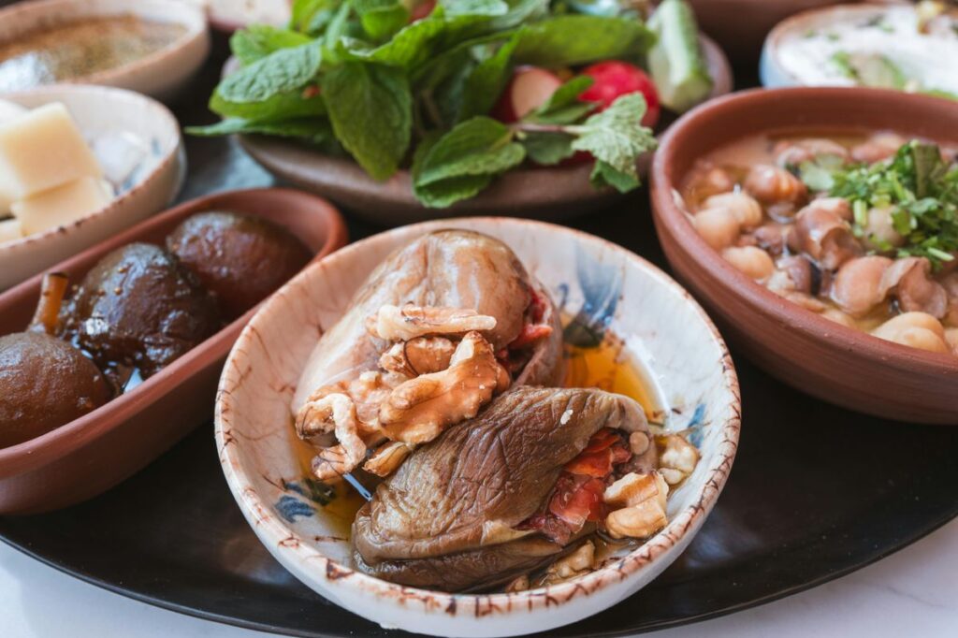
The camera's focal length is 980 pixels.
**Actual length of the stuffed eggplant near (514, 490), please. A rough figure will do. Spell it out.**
three inches

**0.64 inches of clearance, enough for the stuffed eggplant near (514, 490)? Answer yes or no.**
no

